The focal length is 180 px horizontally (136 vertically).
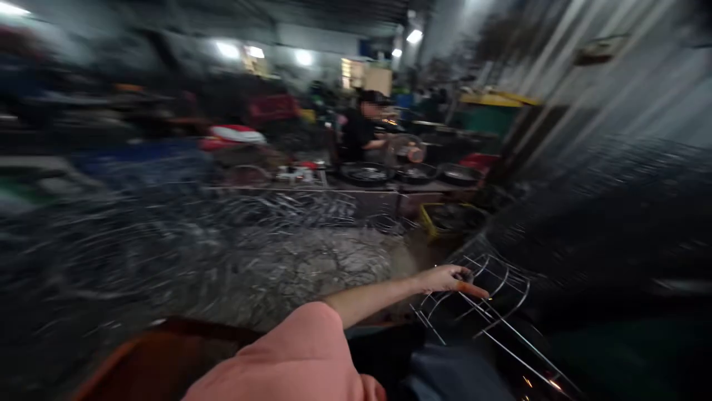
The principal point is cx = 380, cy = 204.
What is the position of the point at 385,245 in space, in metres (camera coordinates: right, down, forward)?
(0.034, 0.347, 1.120)

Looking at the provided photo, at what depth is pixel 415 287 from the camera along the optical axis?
324mm

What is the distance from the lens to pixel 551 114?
50.26 inches

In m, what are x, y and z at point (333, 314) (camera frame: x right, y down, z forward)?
(-0.076, 0.235, 0.283)

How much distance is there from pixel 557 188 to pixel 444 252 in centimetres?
82.5

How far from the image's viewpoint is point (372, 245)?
1.072 meters

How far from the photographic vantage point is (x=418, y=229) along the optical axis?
124.5 centimetres

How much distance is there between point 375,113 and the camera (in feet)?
4.696

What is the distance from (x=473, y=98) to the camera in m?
1.252

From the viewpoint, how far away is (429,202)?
139.8 cm

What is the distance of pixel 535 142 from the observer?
1.409 metres

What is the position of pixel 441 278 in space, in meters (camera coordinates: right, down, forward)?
(0.113, 0.183, 0.326)

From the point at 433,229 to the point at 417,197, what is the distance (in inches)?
13.33

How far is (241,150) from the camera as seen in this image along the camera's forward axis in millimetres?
1404

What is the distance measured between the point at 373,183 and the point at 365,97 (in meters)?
0.857

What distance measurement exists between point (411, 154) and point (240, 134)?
5.655ft
